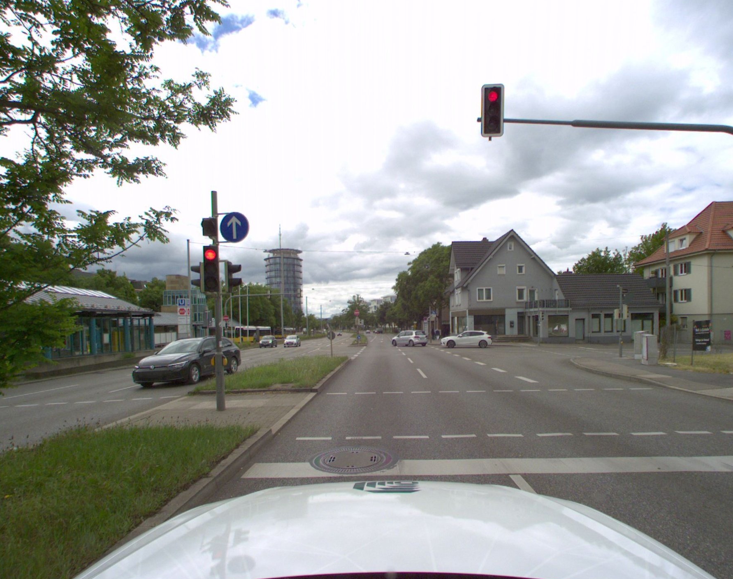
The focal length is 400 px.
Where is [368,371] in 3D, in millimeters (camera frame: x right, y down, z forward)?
(105, 3078, 14913)

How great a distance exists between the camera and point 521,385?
34.3 ft

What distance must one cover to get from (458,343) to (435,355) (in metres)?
9.93

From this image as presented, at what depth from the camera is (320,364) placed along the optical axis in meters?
14.5

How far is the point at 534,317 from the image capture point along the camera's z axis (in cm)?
4143

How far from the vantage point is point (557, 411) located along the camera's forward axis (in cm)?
710

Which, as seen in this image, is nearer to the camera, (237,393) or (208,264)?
(208,264)

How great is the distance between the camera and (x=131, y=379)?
1575 centimetres

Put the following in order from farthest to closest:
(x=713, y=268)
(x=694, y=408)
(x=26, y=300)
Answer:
(x=713, y=268), (x=694, y=408), (x=26, y=300)

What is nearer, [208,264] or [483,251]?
[208,264]

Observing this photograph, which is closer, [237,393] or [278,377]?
[237,393]

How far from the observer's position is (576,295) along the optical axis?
40.0 metres

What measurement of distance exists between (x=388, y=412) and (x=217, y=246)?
4613 millimetres

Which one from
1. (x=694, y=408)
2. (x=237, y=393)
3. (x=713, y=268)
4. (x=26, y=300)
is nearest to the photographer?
(x=26, y=300)

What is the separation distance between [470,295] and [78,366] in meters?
34.7

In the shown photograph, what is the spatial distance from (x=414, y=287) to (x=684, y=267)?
32.9 metres

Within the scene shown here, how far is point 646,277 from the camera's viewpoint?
47684 millimetres

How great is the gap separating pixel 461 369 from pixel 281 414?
976 centimetres

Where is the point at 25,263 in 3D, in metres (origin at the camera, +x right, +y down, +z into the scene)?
(-3.02, -0.21, 3.72)

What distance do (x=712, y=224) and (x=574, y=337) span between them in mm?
19173

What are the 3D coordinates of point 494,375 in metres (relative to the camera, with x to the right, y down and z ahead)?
(4.32, 2.85, 12.99)

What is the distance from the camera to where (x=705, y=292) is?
1533 inches

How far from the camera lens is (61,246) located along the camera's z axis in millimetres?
3990
